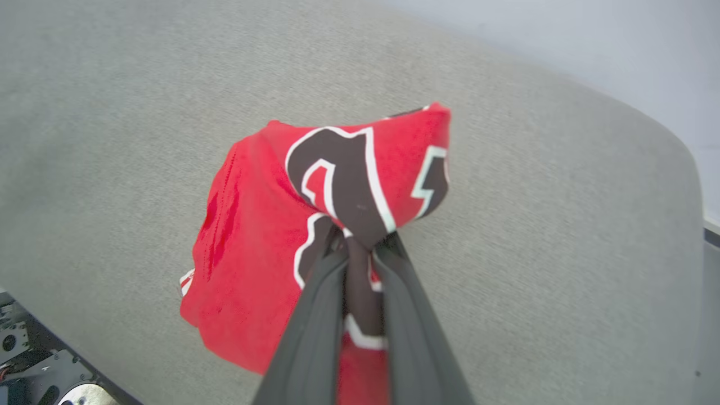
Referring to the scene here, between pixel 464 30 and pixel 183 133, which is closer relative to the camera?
pixel 183 133

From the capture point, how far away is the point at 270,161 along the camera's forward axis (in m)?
0.130

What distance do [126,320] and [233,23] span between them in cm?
35.0

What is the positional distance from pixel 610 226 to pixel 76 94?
23.32 inches

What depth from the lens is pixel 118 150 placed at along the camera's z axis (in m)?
0.275

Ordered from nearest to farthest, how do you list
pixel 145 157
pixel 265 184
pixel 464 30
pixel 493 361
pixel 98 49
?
1. pixel 265 184
2. pixel 493 361
3. pixel 145 157
4. pixel 98 49
5. pixel 464 30

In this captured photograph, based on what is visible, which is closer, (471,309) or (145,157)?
(471,309)

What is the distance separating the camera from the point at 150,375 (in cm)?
22.5

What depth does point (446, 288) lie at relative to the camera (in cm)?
23.4

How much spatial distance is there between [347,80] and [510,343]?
301 millimetres

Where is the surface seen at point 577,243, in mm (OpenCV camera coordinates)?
(207, 43, 252)

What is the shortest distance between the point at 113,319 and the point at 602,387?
423mm

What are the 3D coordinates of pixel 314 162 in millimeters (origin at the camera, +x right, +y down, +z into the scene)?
(-16, -13, 102)

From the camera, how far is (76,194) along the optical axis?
0.264m

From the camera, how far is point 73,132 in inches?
11.20

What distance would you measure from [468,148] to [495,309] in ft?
0.508

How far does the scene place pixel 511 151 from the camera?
0.929ft

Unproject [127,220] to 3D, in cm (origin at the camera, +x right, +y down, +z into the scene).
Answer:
(-21.8, 2.1, 25.5)

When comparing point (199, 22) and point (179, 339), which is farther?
point (199, 22)

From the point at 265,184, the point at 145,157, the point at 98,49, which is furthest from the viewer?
the point at 98,49

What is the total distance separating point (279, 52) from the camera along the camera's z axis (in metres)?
0.324

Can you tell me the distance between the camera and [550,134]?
296 mm

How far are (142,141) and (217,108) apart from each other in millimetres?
83
